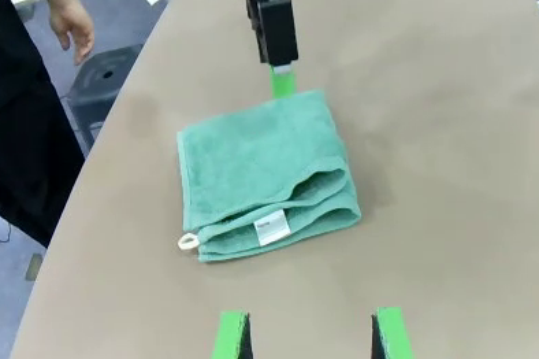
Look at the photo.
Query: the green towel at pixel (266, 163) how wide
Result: 17.0 cm
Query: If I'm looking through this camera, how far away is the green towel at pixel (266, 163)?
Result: 51.3 cm
